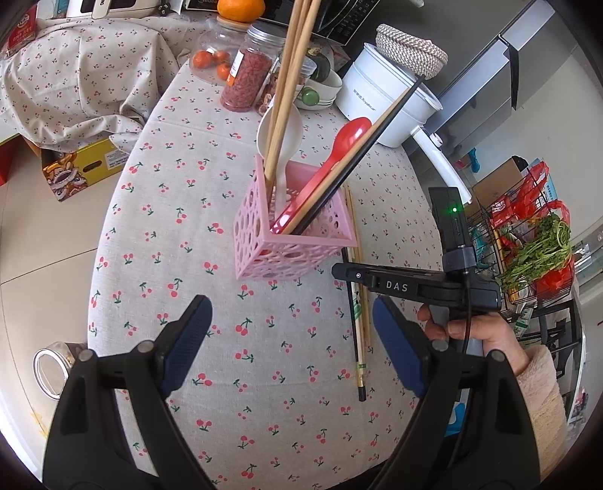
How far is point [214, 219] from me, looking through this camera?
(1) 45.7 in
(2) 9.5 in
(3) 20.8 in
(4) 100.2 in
2
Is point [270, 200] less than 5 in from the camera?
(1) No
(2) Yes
1
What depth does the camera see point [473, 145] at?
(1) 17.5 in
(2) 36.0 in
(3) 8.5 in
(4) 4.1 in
2
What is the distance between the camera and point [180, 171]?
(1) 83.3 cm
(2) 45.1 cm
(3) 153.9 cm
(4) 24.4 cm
4
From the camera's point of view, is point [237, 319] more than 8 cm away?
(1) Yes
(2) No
1
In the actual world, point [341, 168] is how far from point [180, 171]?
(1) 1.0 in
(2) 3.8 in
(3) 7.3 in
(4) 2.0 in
3
